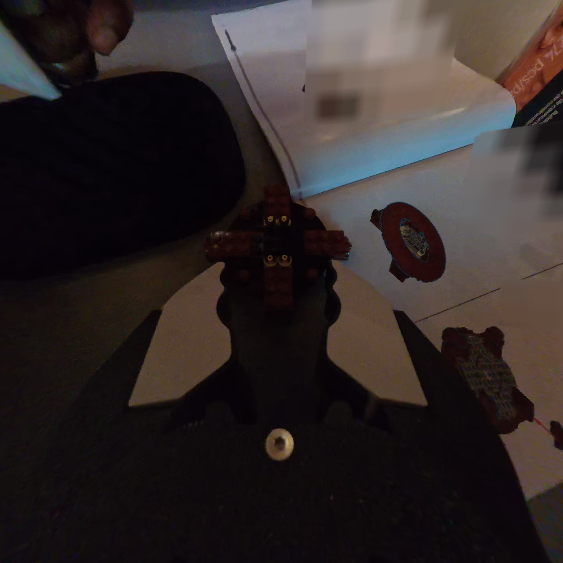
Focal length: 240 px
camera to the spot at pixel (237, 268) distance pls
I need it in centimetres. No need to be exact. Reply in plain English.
In camera coordinates, the spot at pixel (237, 268) has a depth of 14 centimetres.
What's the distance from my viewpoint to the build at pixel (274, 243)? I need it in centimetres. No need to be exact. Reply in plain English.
Looking through the camera, the build at pixel (274, 243) is about 14 centimetres away.
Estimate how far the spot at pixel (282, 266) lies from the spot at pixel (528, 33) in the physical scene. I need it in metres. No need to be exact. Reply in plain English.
A string stretched from the spot at pixel (528, 33) to the spot at pixel (282, 266) would measure 0.31 metres.
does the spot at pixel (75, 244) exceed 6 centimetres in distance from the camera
Yes
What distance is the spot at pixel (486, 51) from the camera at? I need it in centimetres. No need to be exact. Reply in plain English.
From the lens, the spot at pixel (486, 51) is about 20 centimetres away.
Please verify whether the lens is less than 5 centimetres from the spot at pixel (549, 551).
No
